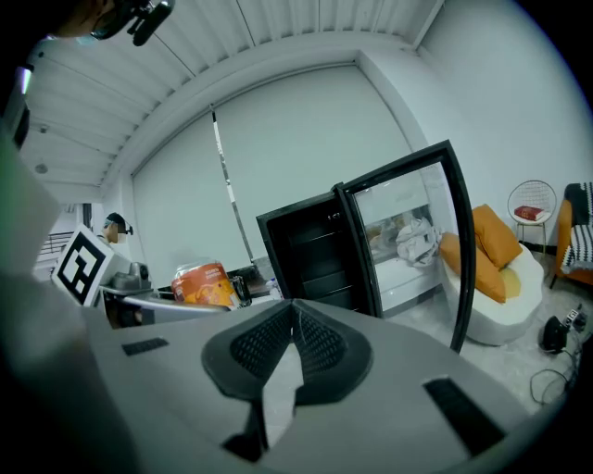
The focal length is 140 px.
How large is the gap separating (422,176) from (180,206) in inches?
73.87

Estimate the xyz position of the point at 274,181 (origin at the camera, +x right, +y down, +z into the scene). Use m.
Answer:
(-0.184, -0.440, 1.117)

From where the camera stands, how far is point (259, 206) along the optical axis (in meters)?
1.150

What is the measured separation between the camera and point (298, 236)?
33.66 inches

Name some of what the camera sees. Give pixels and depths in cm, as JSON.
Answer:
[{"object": "can", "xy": [202, 281], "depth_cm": 12.1}, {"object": "fridge", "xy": [310, 251], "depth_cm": 85.6}]

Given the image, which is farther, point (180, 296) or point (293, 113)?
point (293, 113)

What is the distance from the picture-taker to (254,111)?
1.078 m

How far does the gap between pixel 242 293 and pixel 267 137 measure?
143.6 cm

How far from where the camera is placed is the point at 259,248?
1183 mm

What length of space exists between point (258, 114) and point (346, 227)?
138.7 centimetres

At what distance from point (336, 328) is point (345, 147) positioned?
1299 mm

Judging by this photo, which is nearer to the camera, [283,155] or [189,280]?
[189,280]

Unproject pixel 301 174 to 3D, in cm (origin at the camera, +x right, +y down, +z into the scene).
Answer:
(3.9, -49.1, 108.8)

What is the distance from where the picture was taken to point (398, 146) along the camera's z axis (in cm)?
96.5

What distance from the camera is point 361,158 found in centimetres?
102.2

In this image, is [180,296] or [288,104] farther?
[288,104]

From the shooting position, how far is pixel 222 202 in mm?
1185

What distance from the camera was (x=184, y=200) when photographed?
1.232 metres
